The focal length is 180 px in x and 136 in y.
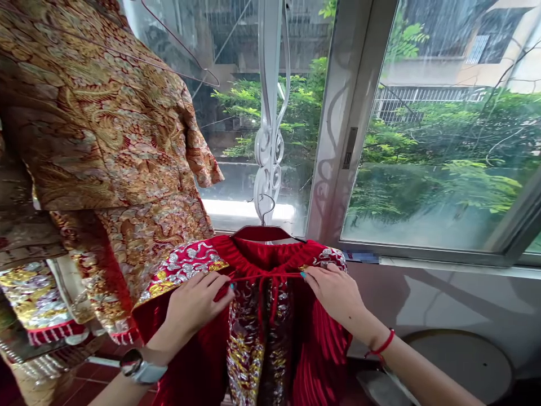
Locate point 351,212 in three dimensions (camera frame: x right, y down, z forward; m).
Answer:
(0.959, 0.160, 2.085)

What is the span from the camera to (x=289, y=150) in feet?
16.640

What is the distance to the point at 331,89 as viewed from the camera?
21.62 inches

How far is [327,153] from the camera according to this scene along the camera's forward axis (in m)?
0.640

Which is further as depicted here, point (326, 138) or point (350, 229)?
point (350, 229)

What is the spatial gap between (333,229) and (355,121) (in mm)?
558

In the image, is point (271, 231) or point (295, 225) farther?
point (295, 225)

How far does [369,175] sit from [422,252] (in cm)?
280.8

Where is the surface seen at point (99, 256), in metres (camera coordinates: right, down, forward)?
(-0.369, 0.154, 0.421)

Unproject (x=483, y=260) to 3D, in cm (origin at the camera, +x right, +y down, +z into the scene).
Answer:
(95.6, 34.3, 74.4)

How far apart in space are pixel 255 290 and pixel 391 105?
7920 millimetres

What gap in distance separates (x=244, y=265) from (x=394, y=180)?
3.805 metres

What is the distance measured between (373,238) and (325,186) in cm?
40.2

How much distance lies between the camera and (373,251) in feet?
2.660

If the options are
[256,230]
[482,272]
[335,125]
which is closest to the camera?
[256,230]

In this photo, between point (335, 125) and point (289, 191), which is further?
point (289, 191)

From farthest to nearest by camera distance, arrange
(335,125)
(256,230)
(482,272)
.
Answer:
(482,272), (335,125), (256,230)

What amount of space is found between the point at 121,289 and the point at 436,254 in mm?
1134

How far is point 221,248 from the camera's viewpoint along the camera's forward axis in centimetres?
37.4

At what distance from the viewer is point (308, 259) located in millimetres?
395

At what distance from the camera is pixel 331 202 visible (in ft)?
2.373

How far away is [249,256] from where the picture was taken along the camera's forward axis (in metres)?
0.398

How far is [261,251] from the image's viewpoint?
399 mm
